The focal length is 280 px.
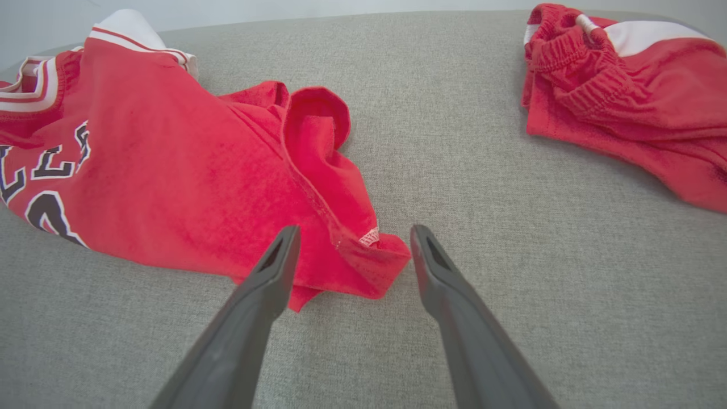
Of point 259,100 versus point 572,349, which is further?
point 259,100

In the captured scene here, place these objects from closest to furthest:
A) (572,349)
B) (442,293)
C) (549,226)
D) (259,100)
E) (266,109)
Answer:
(442,293) < (572,349) < (549,226) < (266,109) < (259,100)

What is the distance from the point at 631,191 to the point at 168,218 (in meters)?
0.28

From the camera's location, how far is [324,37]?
29.8 cm

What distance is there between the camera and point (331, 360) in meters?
0.14

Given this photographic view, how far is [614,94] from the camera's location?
0.470ft

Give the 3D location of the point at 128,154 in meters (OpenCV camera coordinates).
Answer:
(-0.149, -0.031, 0.174)

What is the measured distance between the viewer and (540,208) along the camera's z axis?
0.16 meters

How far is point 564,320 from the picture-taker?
137 millimetres

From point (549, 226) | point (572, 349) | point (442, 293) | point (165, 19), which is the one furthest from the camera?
point (165, 19)

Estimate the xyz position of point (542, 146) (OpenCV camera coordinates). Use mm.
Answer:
(121, -38, 184)

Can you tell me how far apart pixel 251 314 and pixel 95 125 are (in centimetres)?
20.3

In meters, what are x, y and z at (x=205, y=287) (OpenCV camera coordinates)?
(-0.092, 0.050, 0.163)

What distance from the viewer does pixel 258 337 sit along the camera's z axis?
0.230 ft

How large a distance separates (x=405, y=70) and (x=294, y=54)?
0.12m

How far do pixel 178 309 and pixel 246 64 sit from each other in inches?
8.99

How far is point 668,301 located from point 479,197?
10.7cm

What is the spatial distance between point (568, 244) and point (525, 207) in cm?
2.9

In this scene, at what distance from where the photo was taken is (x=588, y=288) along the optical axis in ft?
0.47

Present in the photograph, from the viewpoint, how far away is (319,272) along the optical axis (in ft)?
0.45

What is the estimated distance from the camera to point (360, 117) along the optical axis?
8.33 inches

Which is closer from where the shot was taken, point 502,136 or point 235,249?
point 235,249

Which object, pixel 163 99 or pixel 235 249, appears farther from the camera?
pixel 163 99
